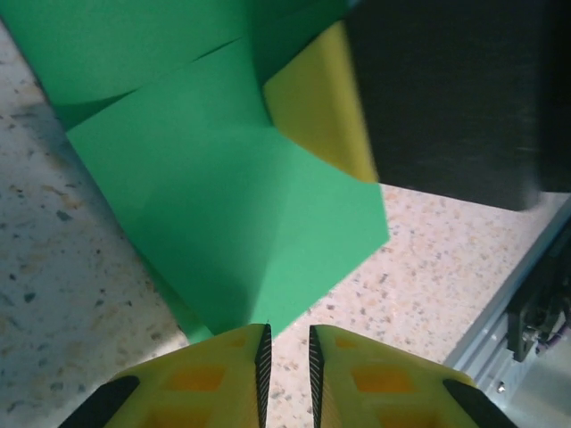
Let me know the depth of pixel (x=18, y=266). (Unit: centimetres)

Pixel (x=18, y=266) sits about 7 cm away.

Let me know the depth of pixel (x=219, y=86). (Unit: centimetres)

Pixel (x=219, y=86) sits about 9 cm away.

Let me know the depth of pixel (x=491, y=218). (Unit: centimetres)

Pixel (x=491, y=218) sits about 22 cm away.

